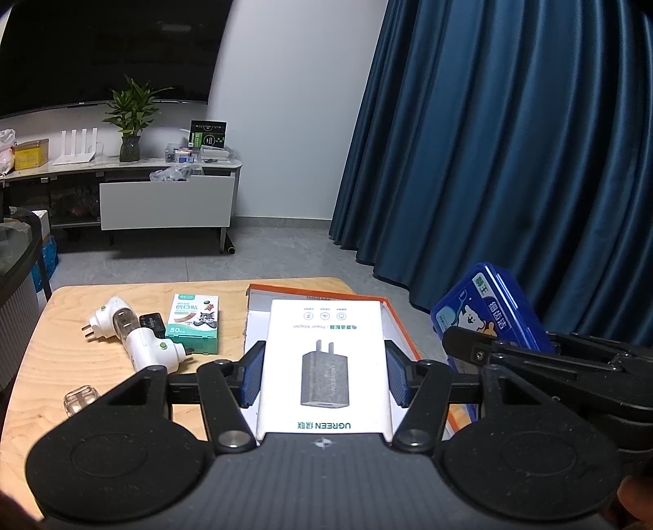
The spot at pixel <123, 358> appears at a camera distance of 1.1 feet.
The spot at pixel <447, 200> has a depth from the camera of 4.0 feet.
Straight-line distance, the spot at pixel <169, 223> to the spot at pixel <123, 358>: 3.4 feet.
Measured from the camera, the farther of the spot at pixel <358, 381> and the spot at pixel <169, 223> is the spot at pixel <169, 223>.
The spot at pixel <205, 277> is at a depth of 4.2 feet.
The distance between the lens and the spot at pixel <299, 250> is 5.7 feet.
